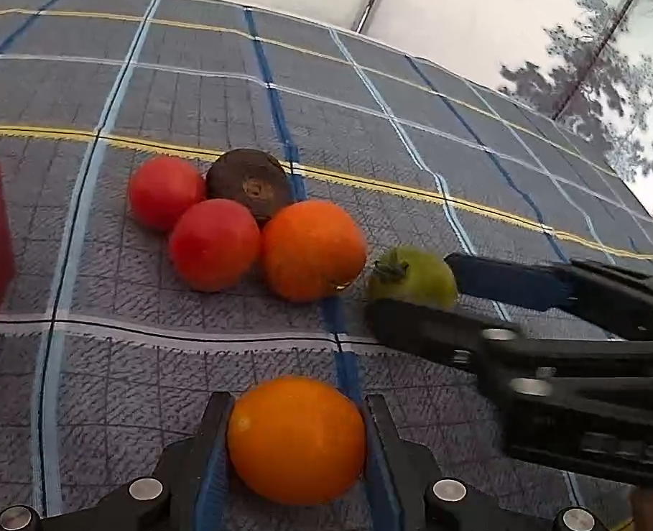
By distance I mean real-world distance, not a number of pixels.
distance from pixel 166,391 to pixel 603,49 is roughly 1.07 m
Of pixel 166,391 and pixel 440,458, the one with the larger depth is pixel 440,458.
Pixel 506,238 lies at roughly 0.28 m from the camera.
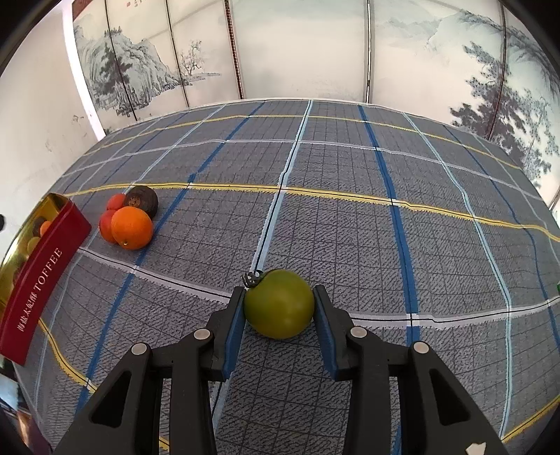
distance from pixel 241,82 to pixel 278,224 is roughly 0.81 m
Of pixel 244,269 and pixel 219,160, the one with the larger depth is pixel 219,160.
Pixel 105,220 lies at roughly 0.16 m from the camera.
